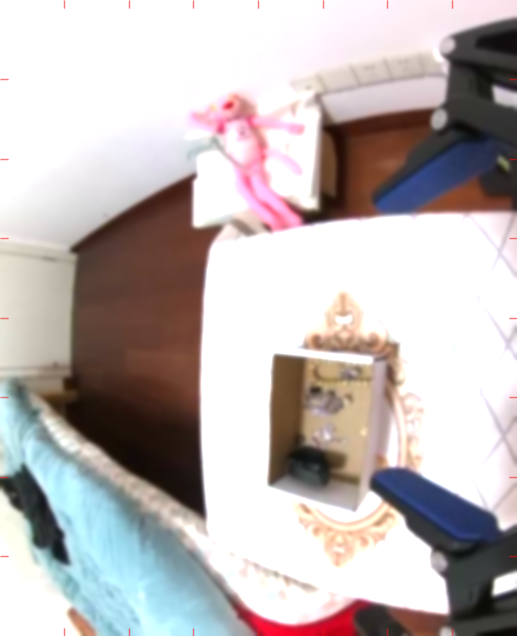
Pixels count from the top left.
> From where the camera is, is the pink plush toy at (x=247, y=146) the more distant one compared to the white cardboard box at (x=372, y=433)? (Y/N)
Y
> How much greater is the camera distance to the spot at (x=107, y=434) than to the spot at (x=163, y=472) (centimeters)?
32.7
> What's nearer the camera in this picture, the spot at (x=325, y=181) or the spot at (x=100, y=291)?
spot at (x=325, y=181)
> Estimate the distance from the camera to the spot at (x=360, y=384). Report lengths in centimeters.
34.5
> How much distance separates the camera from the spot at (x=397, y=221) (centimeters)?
34.0
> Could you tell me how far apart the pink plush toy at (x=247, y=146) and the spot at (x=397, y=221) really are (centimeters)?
58.7
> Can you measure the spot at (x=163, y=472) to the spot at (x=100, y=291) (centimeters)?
112.6
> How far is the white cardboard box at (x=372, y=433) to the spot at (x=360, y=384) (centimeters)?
6.9
